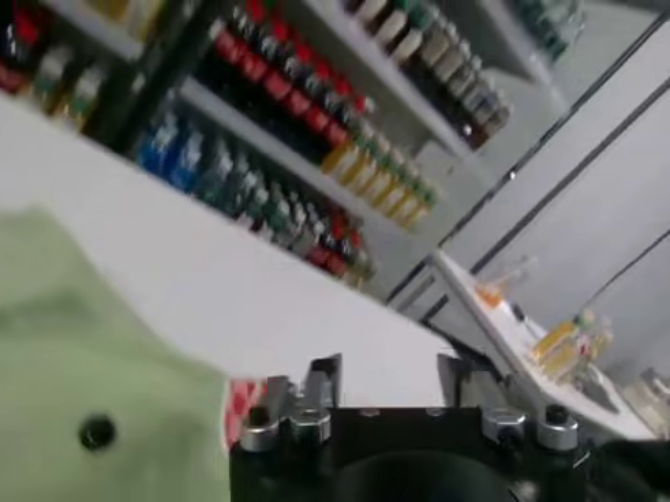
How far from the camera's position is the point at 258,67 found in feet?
3.700

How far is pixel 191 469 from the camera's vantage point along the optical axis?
0.244m

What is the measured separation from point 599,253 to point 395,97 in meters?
2.124

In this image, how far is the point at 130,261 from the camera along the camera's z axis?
34.4cm

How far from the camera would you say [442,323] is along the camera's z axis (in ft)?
9.644

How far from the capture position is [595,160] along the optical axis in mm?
2519

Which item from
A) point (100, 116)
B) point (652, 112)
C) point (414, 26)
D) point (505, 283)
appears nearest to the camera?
point (100, 116)

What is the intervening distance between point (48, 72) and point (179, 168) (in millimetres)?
326

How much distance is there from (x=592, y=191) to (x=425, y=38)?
6.365ft

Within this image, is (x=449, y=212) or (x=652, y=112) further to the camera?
(x=652, y=112)

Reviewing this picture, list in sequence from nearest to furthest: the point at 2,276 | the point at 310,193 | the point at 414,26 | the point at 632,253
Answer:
the point at 2,276 → the point at 414,26 → the point at 310,193 → the point at 632,253

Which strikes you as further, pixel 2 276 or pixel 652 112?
pixel 652 112

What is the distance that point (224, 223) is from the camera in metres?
0.488

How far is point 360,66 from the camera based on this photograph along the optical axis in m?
1.492

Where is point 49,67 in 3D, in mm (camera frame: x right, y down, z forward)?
(-602, -388, 996)

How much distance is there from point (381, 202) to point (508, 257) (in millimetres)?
1656

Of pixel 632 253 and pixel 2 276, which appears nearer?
pixel 2 276

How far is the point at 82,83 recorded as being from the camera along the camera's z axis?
104.5 cm

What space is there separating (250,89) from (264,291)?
85.1cm

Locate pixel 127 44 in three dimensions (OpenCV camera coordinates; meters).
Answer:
(-0.439, -0.439, 0.991)

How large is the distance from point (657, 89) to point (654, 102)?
2.88 inches

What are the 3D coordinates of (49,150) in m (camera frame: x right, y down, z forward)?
(-0.225, -0.079, 0.371)

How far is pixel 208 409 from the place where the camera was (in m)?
0.279
